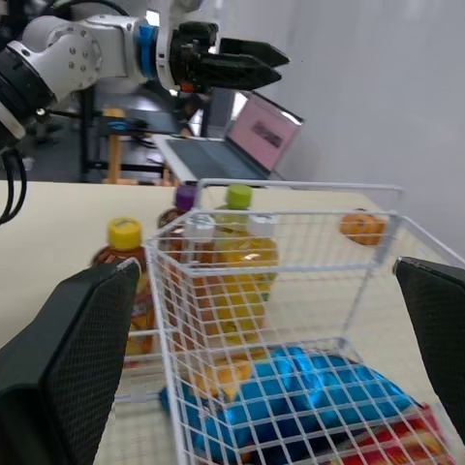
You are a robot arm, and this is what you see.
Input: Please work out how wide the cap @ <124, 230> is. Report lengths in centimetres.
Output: It measures about 2.7 cm.
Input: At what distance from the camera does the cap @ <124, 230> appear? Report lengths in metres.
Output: About 0.323 m.
